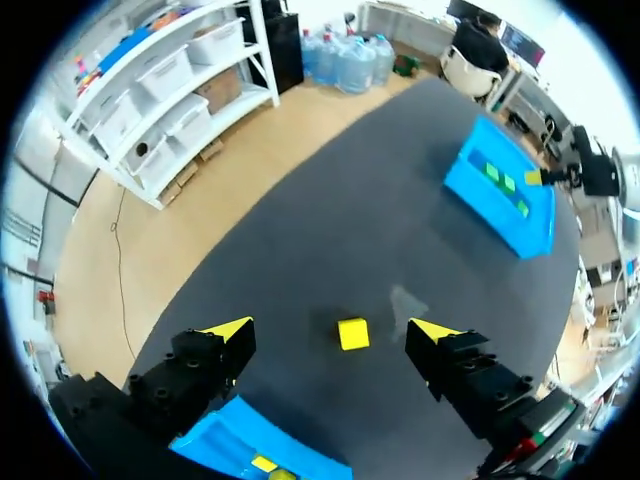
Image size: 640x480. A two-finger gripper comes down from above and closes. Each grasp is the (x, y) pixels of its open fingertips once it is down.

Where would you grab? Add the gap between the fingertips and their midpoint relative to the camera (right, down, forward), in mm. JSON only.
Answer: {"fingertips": [[329, 333], [373, 330]], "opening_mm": 54, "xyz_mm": [27, 107, 241]}

